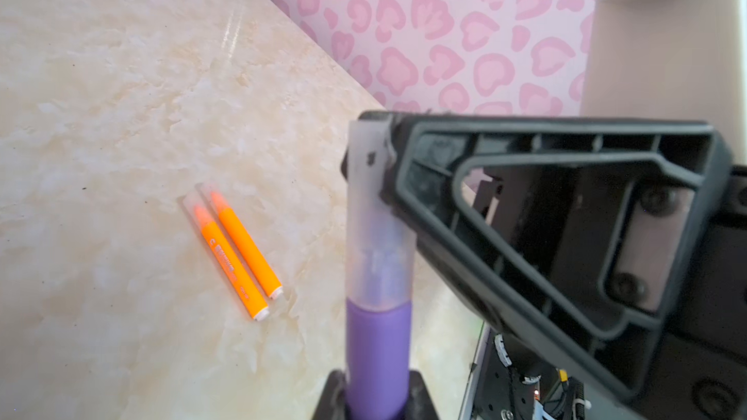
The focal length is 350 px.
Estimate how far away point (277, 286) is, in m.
0.328
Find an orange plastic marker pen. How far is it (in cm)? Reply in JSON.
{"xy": [194, 204], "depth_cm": 34.5}
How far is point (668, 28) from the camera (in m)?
0.104
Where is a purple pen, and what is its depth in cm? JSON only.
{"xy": [383, 368], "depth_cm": 7.1}
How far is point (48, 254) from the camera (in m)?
0.262
